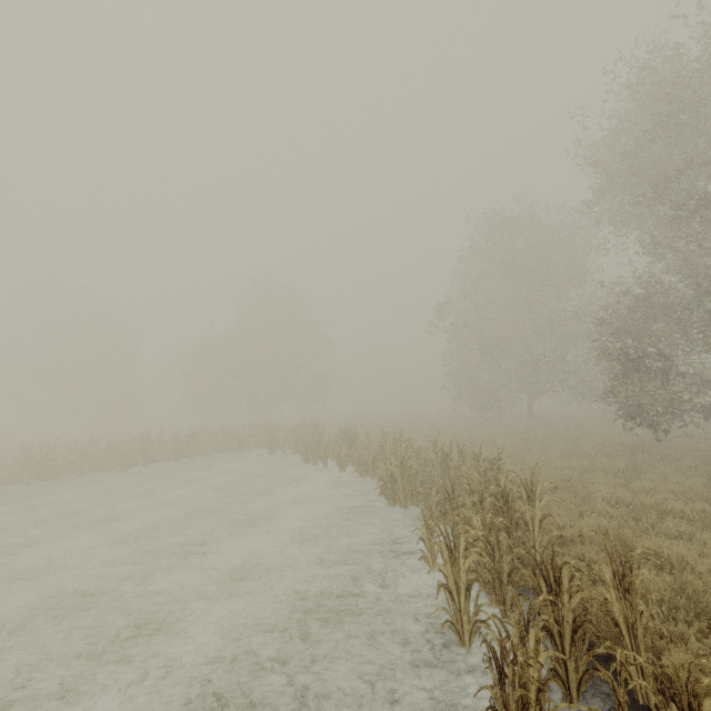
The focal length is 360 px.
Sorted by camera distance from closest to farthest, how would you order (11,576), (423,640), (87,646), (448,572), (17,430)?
(448,572)
(423,640)
(87,646)
(11,576)
(17,430)

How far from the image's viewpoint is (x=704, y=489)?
10117 millimetres

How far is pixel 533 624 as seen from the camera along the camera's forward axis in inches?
151

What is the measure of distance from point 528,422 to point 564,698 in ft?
91.0

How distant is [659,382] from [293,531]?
13917 mm

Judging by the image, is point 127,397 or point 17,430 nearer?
point 127,397

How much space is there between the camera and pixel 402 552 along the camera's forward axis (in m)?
8.62

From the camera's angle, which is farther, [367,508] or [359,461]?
[359,461]

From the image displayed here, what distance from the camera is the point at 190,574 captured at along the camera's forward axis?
8641 millimetres

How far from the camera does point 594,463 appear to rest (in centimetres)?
1435

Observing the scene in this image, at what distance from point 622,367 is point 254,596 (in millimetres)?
15438

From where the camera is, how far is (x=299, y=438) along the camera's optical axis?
21.7 metres

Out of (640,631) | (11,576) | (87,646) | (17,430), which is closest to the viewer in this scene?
(640,631)

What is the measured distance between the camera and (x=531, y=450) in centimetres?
1623

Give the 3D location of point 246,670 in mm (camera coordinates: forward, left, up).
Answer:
(5434, 1673, -4814)

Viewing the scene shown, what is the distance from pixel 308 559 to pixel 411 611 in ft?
11.1

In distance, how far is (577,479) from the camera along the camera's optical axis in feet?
40.2

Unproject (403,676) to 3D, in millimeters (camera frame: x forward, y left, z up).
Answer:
(4988, -678, -4497)

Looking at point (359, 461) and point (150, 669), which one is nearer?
point (150, 669)

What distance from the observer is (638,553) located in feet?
14.3

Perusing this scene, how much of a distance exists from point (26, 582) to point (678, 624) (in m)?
13.1
